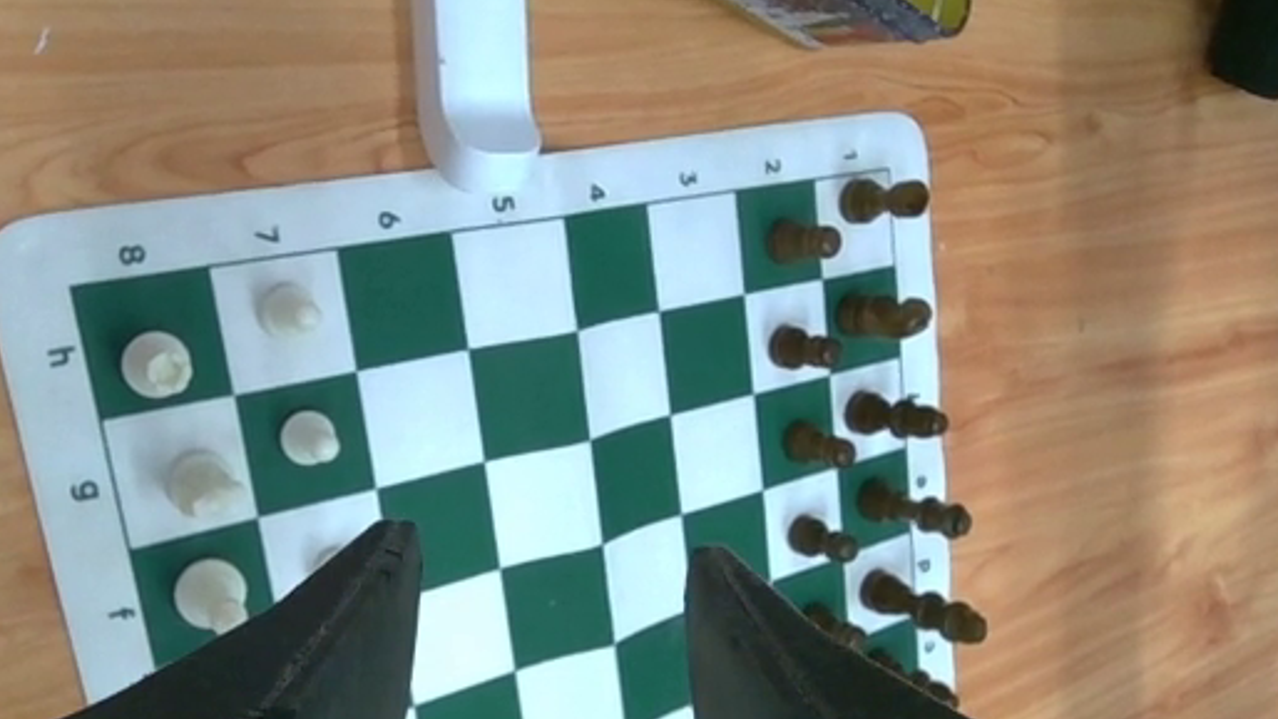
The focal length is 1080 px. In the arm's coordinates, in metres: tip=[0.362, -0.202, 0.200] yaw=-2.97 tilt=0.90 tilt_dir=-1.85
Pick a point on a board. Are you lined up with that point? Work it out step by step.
Board: pixel (538, 374)
Spot straight below the gripper: (252, 434)
Error right in the image: about 0.092 m
Error up in the image: about 0.017 m
Image right, in the arm's axes = (cos(yaw), sin(yaw)) = (cos(-2.97), sin(-2.97)) = (-0.985, -0.171)
Image up, in the arm's axes = (-sin(yaw), cos(yaw)) = (0.171, -0.985)
Move = error right * image right + error up * image up = 0.092 * (-0.985, -0.171) + 0.017 * (0.171, -0.985) = (-0.088, -0.032) m
Target = tip + move = (0.362, -0.202) + (-0.088, -0.032) = (0.274, -0.234) m
Distance to move = sqrt((-0.088)^2 + (-0.032)^2) = 0.094 m
Lined up (within 0.02 m)? 0.094 >= 0.02, so no
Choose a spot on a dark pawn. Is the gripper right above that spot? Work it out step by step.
Dark pawn: pixel (873, 414)
Spot straight below the gripper: (252, 434)
Error right in the image: about 0.234 m
Error up in the image: about 0.001 m
Image right, in the arm's axes = (cos(yaw), sin(yaw)) = (cos(-2.97), sin(-2.97)) = (-0.985, -0.171)
Image up, in the arm's axes = (-sin(yaw), cos(yaw)) = (0.171, -0.985)
Move = error right * image right + error up * image up = 0.234 * (-0.985, -0.171) + 0.001 * (0.171, -0.985) = (-0.230, -0.041) m
Target = tip + move = (0.362, -0.202) + (-0.230, -0.041) = (0.132, -0.243) m
Distance to move = sqrt((-0.230)^2 + (-0.041)^2) = 0.234 m
Lined up (within 0.02 m)? 0.234 >= 0.02, so no
